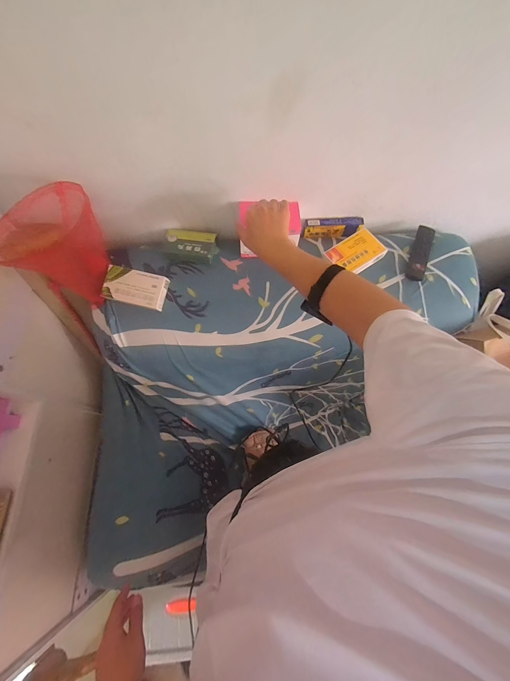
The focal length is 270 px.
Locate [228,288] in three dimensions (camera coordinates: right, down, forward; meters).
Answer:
(-0.064, -0.125, 0.645)

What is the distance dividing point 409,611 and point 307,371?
2.042ft

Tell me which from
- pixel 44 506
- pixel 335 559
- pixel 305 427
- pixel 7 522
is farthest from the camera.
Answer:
pixel 305 427

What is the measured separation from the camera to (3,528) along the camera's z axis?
22.47 inches

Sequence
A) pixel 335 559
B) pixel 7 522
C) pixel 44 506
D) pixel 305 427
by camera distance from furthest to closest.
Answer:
pixel 305 427, pixel 44 506, pixel 7 522, pixel 335 559

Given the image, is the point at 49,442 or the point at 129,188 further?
the point at 49,442

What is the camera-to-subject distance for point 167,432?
841 millimetres

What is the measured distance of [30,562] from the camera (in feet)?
2.092

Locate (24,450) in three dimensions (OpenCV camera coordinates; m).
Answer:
(-0.548, 0.263, 0.640)

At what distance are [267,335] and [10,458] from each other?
2.155 ft

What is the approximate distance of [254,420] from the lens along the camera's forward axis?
2.942 feet

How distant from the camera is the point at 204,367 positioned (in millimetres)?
713

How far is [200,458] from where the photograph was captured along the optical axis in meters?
0.865

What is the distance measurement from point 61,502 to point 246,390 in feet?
1.986

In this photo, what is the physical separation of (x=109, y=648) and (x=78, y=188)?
2.563ft

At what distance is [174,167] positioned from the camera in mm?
592

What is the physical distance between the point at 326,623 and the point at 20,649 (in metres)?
0.840

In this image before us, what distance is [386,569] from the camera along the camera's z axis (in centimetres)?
19.3

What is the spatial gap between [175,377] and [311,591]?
22.65 inches

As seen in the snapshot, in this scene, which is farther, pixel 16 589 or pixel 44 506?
pixel 44 506

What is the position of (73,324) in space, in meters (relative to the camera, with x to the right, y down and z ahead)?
(-0.523, -0.047, 0.775)

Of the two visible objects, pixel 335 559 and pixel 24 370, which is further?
pixel 24 370

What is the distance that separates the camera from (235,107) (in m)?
0.542
